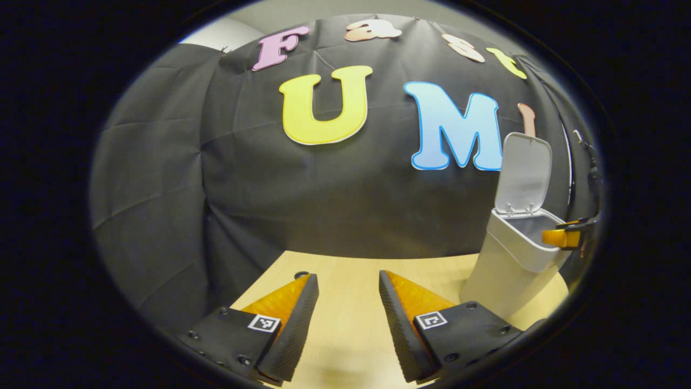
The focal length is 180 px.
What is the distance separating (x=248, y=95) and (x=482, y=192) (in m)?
1.029

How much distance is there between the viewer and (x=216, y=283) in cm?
68.5

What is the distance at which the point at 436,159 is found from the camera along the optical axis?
46.5 centimetres

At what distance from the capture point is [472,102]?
0.378 metres

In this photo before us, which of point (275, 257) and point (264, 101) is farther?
point (275, 257)

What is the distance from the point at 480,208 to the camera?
1.627ft

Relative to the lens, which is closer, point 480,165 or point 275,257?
point 480,165

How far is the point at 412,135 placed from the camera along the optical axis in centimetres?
47.1

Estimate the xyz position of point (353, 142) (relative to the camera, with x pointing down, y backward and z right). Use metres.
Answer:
(-0.207, -0.512, 0.021)

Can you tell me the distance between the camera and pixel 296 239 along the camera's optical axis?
2.177 feet

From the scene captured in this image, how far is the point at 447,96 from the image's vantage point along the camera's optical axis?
0.395 m

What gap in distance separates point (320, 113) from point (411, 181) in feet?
1.276

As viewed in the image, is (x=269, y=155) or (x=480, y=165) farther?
(x=269, y=155)

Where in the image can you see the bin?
(507, 270)

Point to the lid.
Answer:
[523,173]

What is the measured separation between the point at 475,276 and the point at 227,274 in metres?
1.231

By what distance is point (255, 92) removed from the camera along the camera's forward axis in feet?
1.673

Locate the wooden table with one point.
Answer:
[345, 324]

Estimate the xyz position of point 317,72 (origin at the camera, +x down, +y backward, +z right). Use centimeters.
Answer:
(-53.5, -45.8, -10.8)

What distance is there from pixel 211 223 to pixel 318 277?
2.219 ft
